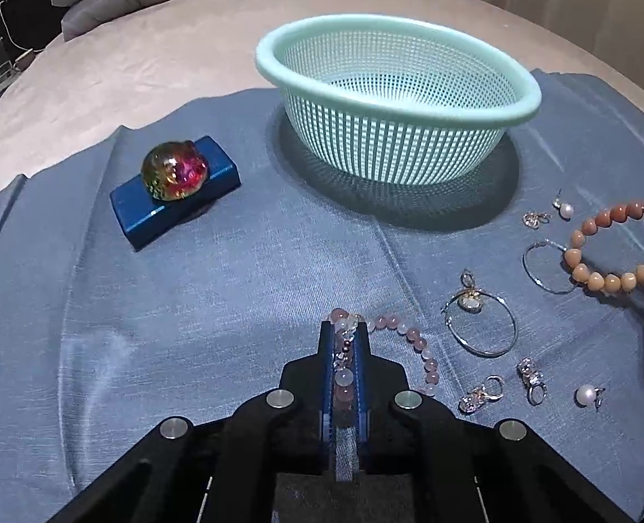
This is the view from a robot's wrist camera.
Input: The spot at 523,237 or the spot at 93,375, which one's closer?
Output: the spot at 93,375
Input: What depth does the camera see the spot at 488,16 at? Answer in cm.
Output: roughly 55.4 cm
Input: checking depth order, the spot at 311,175 or the spot at 604,398 nearer the camera?
Output: the spot at 604,398
Input: From where the camera sits, does the spot at 206,186 lie nearer than the spot at 520,108?
Output: no
Input: how far is the spot at 520,108 from the spot at 311,175 in real life
Answer in cm.
Output: roughly 14.7 cm
Input: How far does the spot at 488,16 sit from the spot at 206,186? Answer in cm.
Output: roughly 74.8 cm
